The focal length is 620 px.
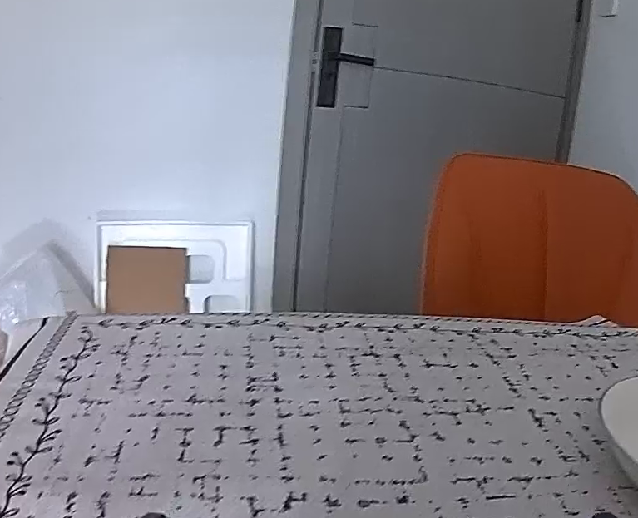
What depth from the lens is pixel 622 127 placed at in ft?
5.083

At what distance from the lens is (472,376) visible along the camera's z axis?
0.516 metres

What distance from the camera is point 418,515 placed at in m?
0.340

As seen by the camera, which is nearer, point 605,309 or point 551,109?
point 605,309

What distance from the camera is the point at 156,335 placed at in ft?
1.848

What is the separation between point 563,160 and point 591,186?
97.4 centimetres

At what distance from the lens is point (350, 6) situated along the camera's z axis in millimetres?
1669

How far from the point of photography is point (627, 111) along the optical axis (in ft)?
4.984

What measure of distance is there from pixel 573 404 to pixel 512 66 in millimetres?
1513

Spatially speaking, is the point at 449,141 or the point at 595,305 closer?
the point at 595,305

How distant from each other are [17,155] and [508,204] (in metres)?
1.442

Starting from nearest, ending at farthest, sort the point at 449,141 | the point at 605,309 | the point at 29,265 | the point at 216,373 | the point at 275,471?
the point at 275,471 < the point at 216,373 < the point at 605,309 < the point at 29,265 < the point at 449,141

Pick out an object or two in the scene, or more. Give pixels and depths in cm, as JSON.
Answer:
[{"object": "orange chair", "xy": [547, 245], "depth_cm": 93.9}]

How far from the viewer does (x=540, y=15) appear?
5.652 ft

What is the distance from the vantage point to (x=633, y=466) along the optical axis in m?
0.342

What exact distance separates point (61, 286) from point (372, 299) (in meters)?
0.927

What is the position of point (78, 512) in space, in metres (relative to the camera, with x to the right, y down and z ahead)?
(-0.141, 0.138, 0.314)

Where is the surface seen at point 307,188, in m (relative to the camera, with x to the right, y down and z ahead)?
(-0.036, -0.207, 1.803)
